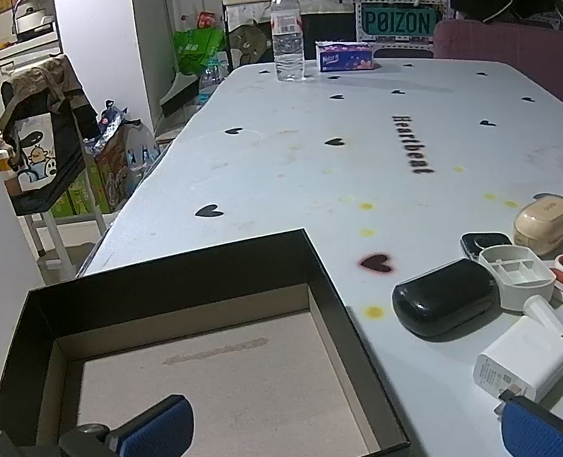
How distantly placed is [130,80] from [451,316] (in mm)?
2140

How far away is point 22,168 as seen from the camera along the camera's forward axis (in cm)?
131.3

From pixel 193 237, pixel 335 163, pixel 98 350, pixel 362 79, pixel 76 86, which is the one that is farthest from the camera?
pixel 76 86

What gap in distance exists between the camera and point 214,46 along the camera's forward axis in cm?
224.2

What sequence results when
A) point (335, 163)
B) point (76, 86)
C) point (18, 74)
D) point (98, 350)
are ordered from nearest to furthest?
point (98, 350) < point (335, 163) < point (18, 74) < point (76, 86)

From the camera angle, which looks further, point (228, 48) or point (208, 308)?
point (228, 48)

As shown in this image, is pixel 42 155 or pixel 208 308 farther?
pixel 42 155

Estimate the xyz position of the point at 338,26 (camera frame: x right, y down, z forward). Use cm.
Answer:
(22.4, -90.6, 193.9)

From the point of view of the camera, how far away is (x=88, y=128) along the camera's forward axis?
1.639 m

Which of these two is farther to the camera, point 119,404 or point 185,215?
point 185,215

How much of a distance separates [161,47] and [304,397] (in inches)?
89.33

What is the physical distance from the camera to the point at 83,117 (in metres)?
1.598

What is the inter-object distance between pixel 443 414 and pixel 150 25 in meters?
2.266

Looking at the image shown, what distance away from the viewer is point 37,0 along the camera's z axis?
209.9cm

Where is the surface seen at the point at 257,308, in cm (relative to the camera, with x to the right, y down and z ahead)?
(-1.7, 5.6, 33.1)

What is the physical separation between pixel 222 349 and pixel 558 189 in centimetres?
41.3

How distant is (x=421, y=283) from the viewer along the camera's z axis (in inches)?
12.18

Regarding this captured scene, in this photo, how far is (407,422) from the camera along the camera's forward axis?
0.800 ft

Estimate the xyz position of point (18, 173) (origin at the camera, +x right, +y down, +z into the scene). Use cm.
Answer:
(-83.7, -19.6, 131.7)

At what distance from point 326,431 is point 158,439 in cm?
15.5

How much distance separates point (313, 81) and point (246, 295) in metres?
0.709

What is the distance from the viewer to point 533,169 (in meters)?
0.518

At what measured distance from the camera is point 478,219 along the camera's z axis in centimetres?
42.6
